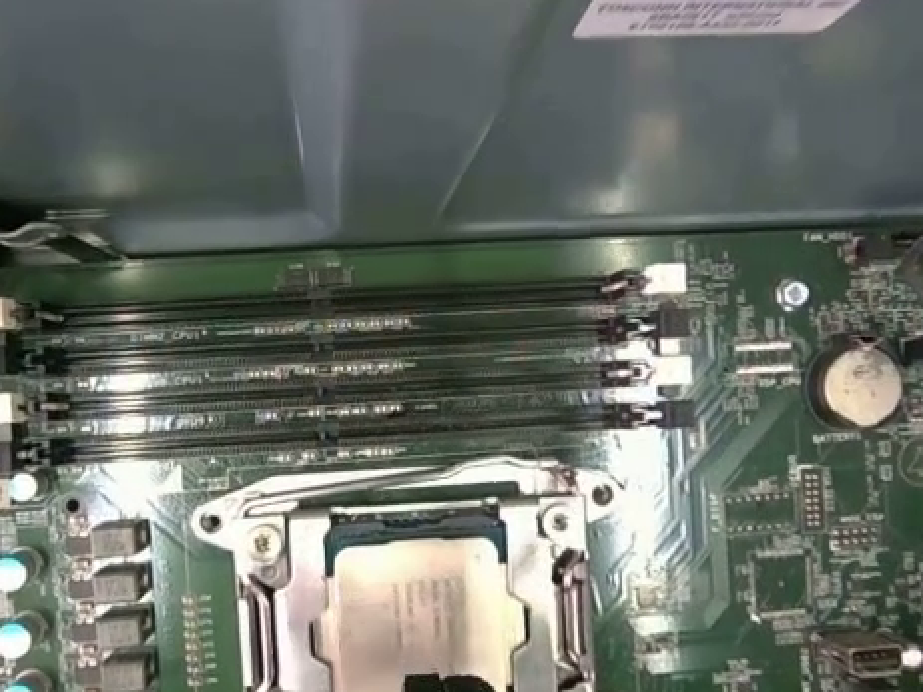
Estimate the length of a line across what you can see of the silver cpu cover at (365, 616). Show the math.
Real size ≈ 8.2 cm
Endpoints: (241, 625), (591, 601)
Size in the image = sqrt((591 - 241)^2 + (625 - 601)^2) = 351 px
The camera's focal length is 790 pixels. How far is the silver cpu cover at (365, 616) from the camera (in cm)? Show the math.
Distance from the camera = focal length * real size / size in the image = 790 * 8.2 / 351 = 18.5 cm
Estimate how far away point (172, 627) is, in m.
0.186
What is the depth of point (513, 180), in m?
0.148
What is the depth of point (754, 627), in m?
0.197
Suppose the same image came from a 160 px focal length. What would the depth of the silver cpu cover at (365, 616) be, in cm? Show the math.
Distance from the camera = focal length * real size / size in the image = 160 * 8.2 / 351 = 3.7 cm
